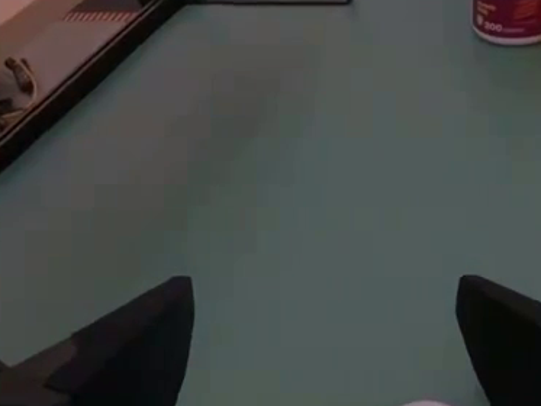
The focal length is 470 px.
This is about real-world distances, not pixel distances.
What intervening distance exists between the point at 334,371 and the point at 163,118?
0.864ft

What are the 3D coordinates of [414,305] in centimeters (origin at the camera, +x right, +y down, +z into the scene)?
(6.8, 4.9, 22.0)

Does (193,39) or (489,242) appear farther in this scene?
(193,39)

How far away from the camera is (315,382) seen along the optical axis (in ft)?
0.692

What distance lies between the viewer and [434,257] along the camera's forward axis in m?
0.234

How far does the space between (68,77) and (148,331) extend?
44.5cm

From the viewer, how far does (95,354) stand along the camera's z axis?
0.069 meters

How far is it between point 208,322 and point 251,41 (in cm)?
28.1

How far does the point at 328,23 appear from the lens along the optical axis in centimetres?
41.2

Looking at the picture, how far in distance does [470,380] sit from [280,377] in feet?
0.274

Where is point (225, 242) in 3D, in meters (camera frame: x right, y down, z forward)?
(-0.027, 0.024, 0.283)

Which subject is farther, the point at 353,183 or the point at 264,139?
the point at 264,139

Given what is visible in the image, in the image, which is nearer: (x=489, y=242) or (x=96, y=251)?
(x=489, y=242)

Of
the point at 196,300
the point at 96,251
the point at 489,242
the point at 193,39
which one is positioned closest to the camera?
the point at 489,242

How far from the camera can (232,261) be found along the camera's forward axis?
0.272 m

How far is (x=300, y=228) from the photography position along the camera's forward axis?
27.3 centimetres

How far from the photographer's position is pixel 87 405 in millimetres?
61

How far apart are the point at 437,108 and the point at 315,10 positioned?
0.612ft

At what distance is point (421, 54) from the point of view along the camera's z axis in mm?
345

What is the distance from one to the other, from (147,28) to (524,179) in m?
0.412

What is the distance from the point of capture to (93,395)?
0.063 meters

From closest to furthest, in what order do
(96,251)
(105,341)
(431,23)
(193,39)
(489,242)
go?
(105,341) → (489,242) → (96,251) → (431,23) → (193,39)

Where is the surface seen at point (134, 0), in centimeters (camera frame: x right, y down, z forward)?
(-15.5, -23.0, 54.4)
